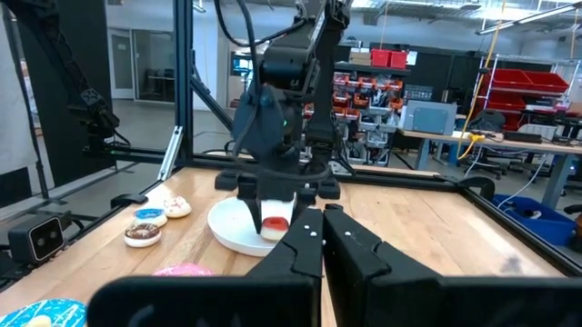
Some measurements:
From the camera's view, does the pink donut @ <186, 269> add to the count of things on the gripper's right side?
no

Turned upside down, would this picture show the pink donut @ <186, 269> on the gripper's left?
no

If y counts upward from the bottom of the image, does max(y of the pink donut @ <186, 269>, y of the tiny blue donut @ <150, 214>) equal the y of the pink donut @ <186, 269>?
no

